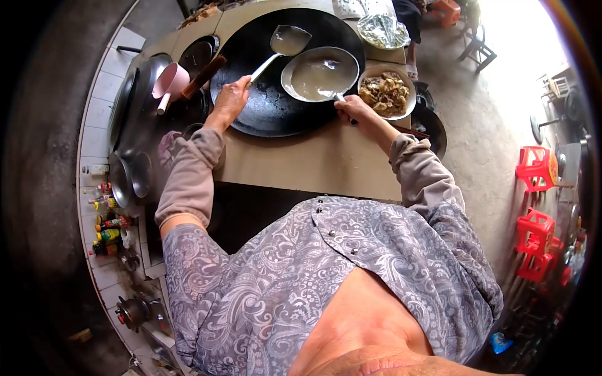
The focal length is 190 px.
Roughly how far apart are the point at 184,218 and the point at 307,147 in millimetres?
387

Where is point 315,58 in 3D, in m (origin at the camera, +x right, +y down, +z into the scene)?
(0.058, -0.420, 0.544)

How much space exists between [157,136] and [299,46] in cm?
69.0

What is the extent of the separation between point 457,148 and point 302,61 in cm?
138.8

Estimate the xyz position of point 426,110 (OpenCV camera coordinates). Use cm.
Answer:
(67.5, -39.0, 79.6)

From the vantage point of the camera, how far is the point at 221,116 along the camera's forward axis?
1.158ft

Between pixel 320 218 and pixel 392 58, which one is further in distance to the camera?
pixel 392 58

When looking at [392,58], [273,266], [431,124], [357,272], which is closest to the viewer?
[357,272]

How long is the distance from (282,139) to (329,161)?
155mm

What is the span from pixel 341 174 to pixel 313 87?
0.29 meters

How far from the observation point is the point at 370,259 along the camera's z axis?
0.663ft

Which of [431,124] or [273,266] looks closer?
[273,266]

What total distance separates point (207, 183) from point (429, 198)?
404mm

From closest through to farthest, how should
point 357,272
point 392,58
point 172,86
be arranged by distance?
point 357,272, point 392,58, point 172,86

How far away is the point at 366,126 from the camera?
40.6 cm

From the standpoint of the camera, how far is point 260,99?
2.282 ft

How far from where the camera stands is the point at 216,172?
61.5 centimetres

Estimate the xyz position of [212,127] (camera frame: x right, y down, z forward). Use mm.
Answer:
(-167, -111, 339)

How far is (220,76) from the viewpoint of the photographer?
0.63 meters

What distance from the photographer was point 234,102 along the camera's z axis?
0.37 m

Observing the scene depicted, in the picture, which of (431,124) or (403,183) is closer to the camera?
(403,183)

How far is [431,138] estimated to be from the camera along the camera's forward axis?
2.650 feet

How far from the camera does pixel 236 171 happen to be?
1.975 feet
